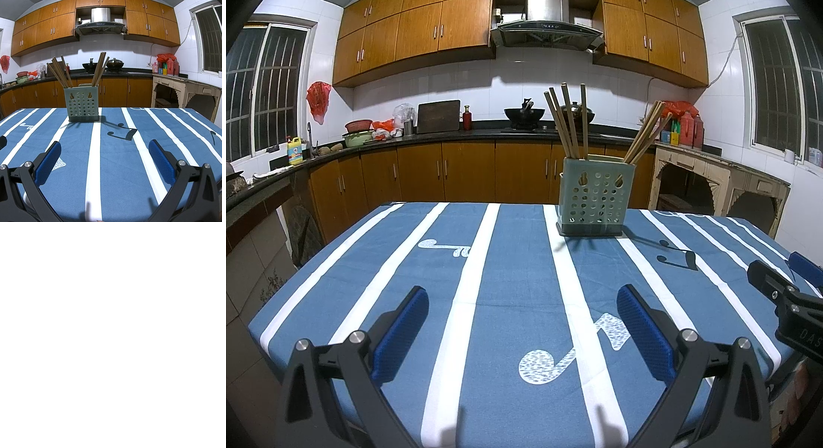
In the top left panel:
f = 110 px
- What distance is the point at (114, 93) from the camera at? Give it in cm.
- Roughly 159.3 centimeters from the viewpoint.
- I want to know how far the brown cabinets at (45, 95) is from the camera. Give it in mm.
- Depth: 1530 millimeters.
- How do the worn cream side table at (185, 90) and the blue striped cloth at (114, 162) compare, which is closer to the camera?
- The blue striped cloth is closer.
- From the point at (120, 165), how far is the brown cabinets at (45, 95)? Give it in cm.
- Somewhere around 176.5 centimeters.
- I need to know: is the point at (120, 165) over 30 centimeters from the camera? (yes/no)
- no
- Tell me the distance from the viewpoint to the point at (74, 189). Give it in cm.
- 15.6 centimeters, roughly.
